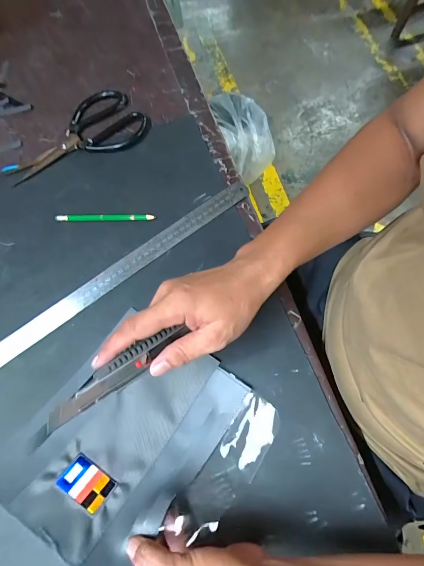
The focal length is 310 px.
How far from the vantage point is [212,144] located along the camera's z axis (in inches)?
19.31

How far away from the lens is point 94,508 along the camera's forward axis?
285mm

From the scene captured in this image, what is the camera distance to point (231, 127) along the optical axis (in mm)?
1301

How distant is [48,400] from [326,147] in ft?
5.14

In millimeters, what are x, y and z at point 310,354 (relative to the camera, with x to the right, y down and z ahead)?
(116, 84, 359)

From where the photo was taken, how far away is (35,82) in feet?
1.91

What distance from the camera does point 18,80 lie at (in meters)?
0.59

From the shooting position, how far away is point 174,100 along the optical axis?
53.5 centimetres

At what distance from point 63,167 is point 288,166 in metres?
1.16

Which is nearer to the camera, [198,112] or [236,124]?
[198,112]

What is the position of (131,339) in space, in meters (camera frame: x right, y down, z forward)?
(-0.066, 0.047, 0.257)

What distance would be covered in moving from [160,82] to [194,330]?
48.4 centimetres

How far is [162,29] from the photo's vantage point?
23.96 inches

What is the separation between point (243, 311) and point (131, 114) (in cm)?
40.8

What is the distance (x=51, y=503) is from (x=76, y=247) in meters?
0.29

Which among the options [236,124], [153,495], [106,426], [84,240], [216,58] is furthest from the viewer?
[216,58]

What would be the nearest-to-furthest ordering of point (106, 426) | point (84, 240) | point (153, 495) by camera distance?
point (153, 495) → point (106, 426) → point (84, 240)

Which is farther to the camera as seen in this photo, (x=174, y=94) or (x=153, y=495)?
(x=174, y=94)

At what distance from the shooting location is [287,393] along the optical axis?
340 mm

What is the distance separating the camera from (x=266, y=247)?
30.6cm

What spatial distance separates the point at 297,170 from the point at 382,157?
3.850 ft

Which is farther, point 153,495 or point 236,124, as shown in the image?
point 236,124

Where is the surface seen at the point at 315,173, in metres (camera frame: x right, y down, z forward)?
(0.475, -0.500, 1.424)
